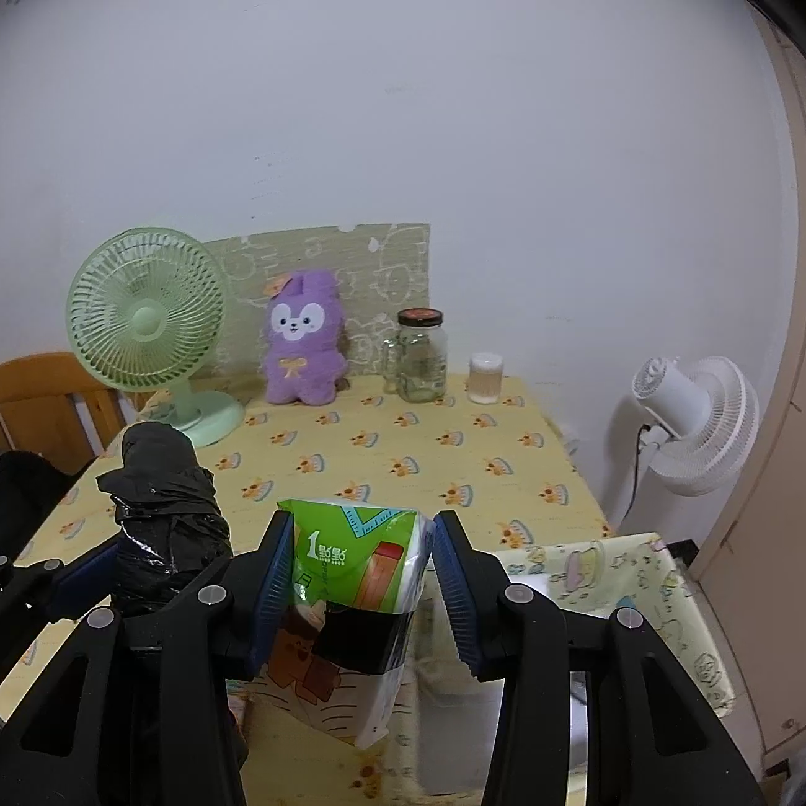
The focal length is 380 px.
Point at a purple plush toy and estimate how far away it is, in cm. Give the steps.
Pixel: (305, 341)
Edges: (266, 340), (340, 336)
Apparent span = √((340 - 266)² + (340 - 336)²) = 74 px
True span ≈ 12.2 cm
Depth = focal length · true span / apparent span = 380 · 12.2 / 74 = 62.6 cm
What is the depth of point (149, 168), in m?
0.506
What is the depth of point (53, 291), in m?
0.616
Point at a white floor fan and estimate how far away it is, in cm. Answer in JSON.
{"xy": [690, 422], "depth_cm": 50.4}
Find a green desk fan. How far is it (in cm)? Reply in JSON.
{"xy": [150, 329], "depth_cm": 39.2}
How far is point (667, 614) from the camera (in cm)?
17.0
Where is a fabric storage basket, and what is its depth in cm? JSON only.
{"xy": [646, 596], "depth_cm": 19.8}
